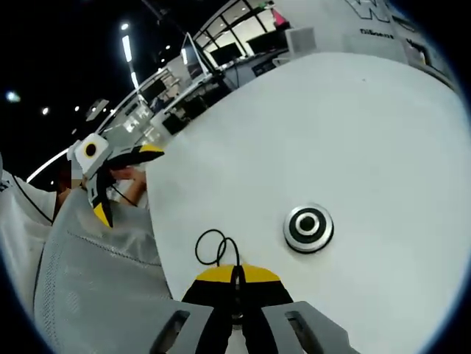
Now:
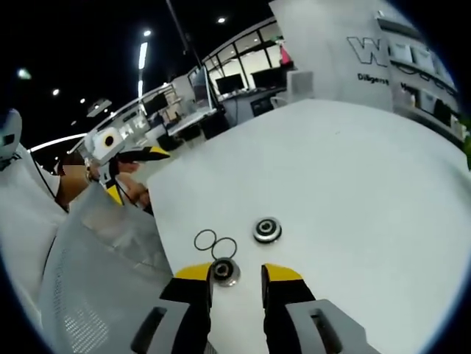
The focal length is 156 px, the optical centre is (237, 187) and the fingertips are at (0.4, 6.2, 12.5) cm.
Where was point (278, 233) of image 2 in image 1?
[330, 234]
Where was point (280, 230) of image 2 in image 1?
[332, 228]
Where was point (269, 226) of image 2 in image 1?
[314, 223]
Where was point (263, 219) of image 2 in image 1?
[300, 209]
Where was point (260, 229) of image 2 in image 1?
[297, 229]
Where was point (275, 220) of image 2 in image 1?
[322, 209]
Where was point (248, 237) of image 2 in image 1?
[277, 241]
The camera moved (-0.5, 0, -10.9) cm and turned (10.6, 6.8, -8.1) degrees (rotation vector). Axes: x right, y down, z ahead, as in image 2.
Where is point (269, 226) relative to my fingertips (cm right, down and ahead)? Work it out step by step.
Same point in image 1: (314, 223)
Lens distortion: large, but it has little effect on this depth
Without the rotation = (314, 223) rotated by (-10.6, -6.8, 8.1) degrees = (289, 262)
Disparity in y = 262 - 226 = 36 px
Pixels from centre = 262 - 187 = 75 px
Depth = (focal length × move down - pixels from centre × move ahead) / disparity = (156 × 0 - 75 × (-10.9)) / 36 = (0 - (-817.5)) / 36 = 817.5 / 36 = 22.7 cm
Right of the camera ≈ 4.9 cm
Down from the camera ≈ 6.0 cm
Offset = (right, down, depth) - fingertips = (4.9, 6.0, 22.7) - (0.4, 6.2, 12.5) = (4.5, -0.2, 10.2) cm
Between the fingers? no
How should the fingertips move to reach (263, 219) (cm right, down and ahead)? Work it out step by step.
Same point in image 1: (300, 209)
Lens distortion: small
Without the rotation = (300, 209) rotated by (-10.6, -6.8, 8.1) degrees = (276, 246)
Disparity in y = 246 - 219 = 27 px
Pixels from centre = 246 - 187 = 59 px
Depth = (focal length × move down - pixels from centre × move ahead) / disparity = (156 × 0 - 59 × (-10.9)) / 27 = (0 - (-643.1)) / 27 = 643.1 / 27 = 23.8 cm
Right of the camera = (x - centre x) × depth / focal length = (263 - 237) × 23.8 / 156 = 4.0 cm
Down from the camera = (y - centre y) × depth / focal length = (219 - 187) × 23.8 / 156 = 4.9 cm
Offset = (right, down, depth) - fingertips = (4.0, 4.9, 23.8) - (0.4, 6.2, 12.5) = (3.6, -1.3, 11.3) cm
Between the fingers? no
